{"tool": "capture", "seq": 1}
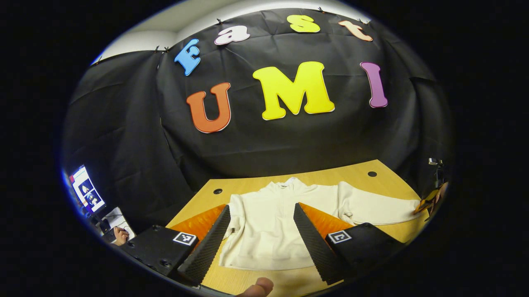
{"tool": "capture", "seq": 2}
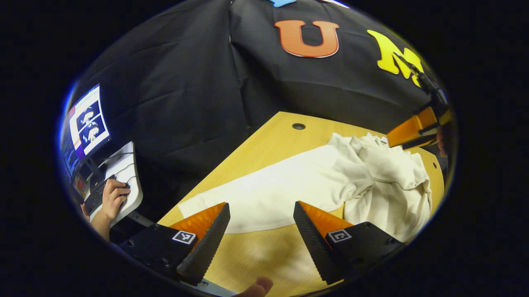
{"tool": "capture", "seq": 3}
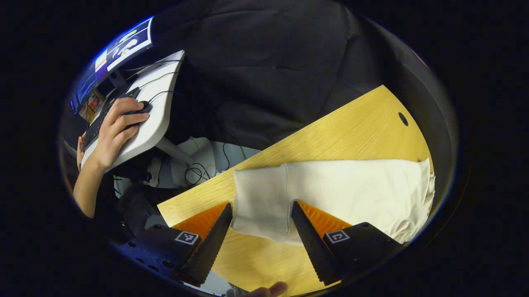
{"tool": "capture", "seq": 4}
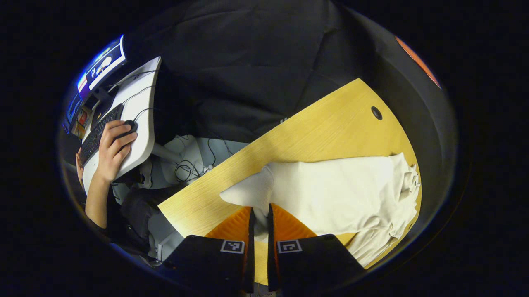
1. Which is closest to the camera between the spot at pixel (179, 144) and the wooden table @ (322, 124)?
the wooden table @ (322, 124)
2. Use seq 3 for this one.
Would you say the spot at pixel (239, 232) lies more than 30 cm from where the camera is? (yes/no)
no
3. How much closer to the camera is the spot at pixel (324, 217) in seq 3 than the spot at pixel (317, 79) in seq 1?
38.7 cm
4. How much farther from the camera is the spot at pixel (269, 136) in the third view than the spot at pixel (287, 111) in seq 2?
51.8 cm
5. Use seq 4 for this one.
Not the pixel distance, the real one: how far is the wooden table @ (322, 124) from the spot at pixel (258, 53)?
48.2 cm
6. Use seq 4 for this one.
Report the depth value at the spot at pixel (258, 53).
42.6 cm
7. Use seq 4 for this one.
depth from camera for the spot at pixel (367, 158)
23.2 cm
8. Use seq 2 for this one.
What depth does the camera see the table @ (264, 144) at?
42.4 cm
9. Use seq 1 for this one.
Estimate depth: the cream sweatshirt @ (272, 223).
39.1 cm
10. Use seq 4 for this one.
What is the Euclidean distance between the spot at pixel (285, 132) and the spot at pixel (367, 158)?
20.6 cm
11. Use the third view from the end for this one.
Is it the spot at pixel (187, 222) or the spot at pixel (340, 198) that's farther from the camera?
the spot at pixel (340, 198)
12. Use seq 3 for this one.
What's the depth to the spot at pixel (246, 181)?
14.6 cm
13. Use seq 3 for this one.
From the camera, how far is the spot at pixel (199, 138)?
130.6 cm
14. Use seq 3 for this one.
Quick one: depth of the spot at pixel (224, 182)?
14.8 cm
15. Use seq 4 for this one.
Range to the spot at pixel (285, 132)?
24.4 cm
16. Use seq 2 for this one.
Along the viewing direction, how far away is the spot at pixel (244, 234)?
19.3 cm
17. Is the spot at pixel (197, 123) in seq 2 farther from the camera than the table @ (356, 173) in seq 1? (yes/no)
yes
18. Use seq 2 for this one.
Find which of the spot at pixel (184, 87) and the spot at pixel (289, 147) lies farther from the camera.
the spot at pixel (184, 87)
